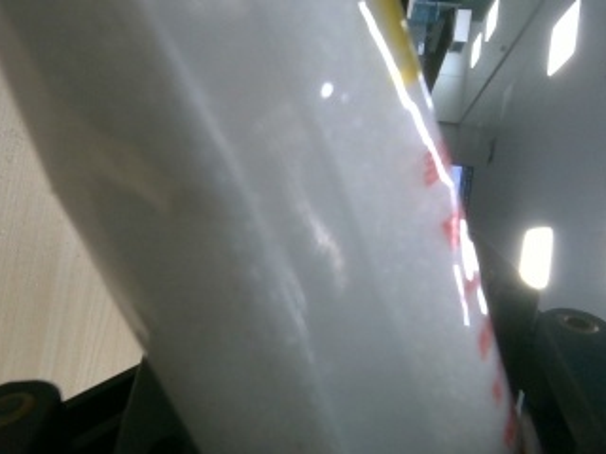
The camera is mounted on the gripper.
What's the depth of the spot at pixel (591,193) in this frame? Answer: 128.9cm
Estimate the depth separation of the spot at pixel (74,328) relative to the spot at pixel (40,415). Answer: 19.5cm
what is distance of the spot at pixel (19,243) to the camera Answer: 20.3cm
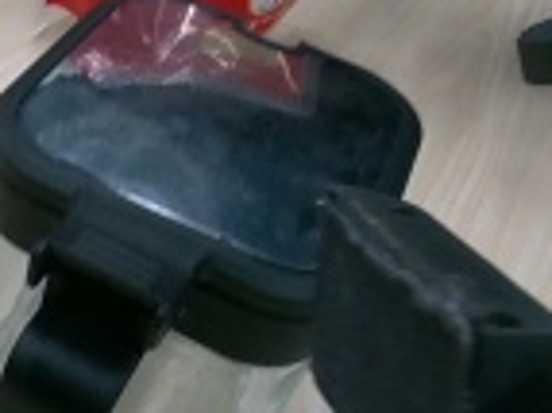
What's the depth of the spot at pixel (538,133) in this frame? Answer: 37.0cm
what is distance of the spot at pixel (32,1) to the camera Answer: 32.5cm
